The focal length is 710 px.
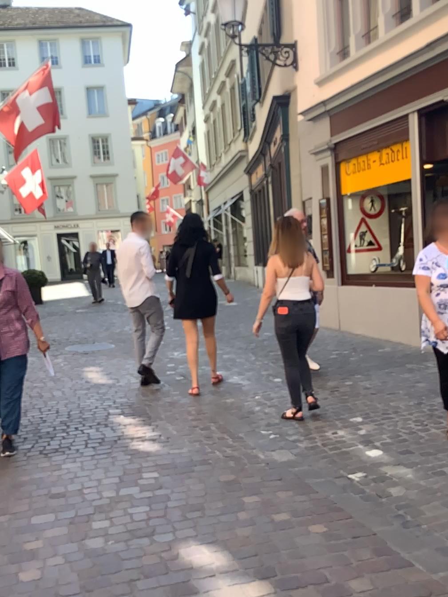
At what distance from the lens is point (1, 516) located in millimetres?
3641

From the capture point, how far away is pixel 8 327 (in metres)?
4.89

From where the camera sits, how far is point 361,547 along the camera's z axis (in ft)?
10.1

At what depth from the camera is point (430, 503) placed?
352 centimetres

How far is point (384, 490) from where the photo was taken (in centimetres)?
377

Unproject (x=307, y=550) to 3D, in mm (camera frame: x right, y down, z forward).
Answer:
(371, 1115, 3068)

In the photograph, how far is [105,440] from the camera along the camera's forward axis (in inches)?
195

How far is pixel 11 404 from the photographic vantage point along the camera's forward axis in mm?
4880

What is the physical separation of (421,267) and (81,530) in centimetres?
255

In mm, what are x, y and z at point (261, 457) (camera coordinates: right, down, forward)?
(239, 1019, 4481)

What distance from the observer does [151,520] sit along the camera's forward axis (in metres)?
3.48

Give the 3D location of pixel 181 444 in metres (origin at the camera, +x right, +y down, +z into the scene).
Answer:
(-0.29, 1.00, 4.82)

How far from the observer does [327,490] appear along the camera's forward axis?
383 centimetres
